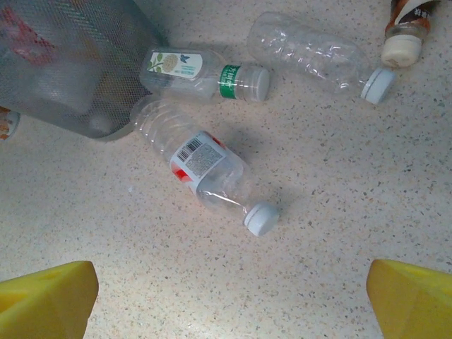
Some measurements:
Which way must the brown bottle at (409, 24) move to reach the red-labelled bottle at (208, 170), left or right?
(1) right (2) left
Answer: 2
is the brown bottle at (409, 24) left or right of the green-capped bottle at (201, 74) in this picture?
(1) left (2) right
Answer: 2
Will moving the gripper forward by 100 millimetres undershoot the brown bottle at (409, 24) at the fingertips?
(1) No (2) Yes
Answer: 2
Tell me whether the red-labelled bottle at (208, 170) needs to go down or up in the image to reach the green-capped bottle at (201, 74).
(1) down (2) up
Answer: 2
